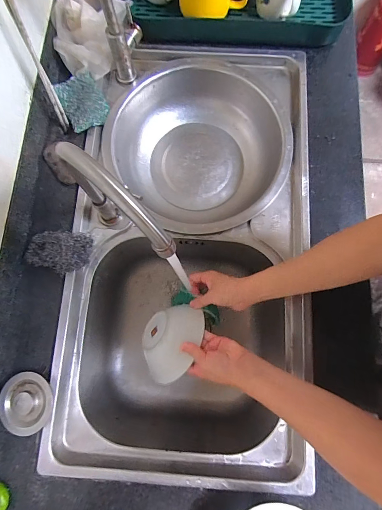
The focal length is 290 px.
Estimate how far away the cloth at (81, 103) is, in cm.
53.7
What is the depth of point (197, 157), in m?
0.525
